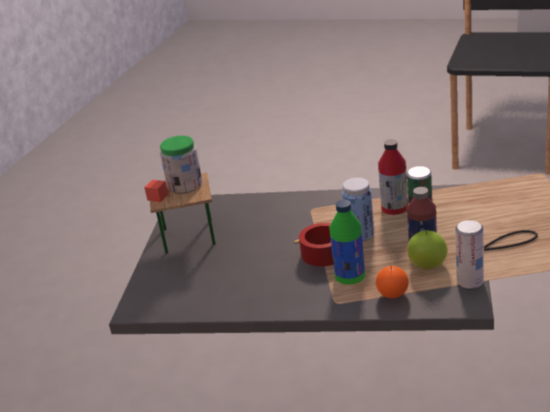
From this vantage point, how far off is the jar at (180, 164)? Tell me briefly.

Close to 6.2 ft.

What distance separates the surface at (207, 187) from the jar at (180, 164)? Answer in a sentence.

I get 0.3 ft.

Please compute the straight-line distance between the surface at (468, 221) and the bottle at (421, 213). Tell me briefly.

Just about 0.4 ft.

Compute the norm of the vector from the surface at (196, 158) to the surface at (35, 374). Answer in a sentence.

It comes to 4.2 ft.

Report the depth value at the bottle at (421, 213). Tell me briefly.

5.9 ft from the camera.

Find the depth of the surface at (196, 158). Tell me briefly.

Approximately 6.3 ft.

